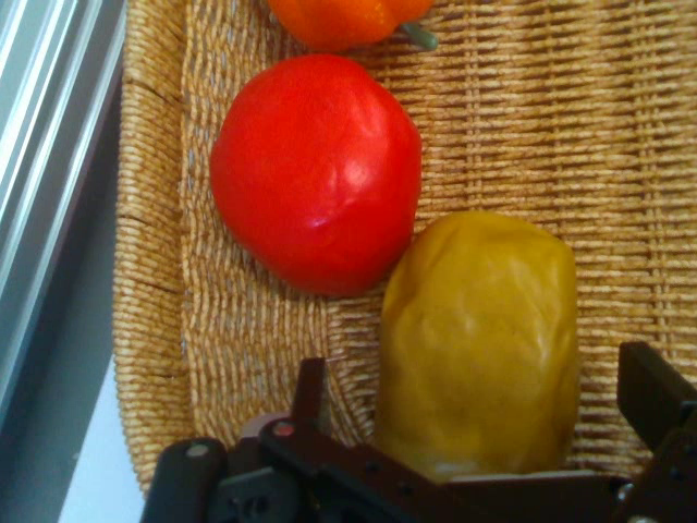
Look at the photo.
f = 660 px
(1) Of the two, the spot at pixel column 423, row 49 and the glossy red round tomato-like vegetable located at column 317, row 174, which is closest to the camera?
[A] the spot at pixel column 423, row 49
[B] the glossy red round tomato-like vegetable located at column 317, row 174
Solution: [B] the glossy red round tomato-like vegetable located at column 317, row 174
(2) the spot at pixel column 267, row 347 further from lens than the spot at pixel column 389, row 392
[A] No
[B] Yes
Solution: [B] Yes
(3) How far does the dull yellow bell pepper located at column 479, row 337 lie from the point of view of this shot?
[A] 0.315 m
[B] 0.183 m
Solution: [B] 0.183 m
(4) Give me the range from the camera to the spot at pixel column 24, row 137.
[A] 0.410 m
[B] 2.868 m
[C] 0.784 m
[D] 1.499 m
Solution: [A] 0.410 m
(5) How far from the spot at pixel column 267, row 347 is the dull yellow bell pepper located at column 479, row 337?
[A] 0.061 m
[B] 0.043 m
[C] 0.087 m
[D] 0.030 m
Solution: [C] 0.087 m
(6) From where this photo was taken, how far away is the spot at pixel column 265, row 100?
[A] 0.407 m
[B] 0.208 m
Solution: [B] 0.208 m
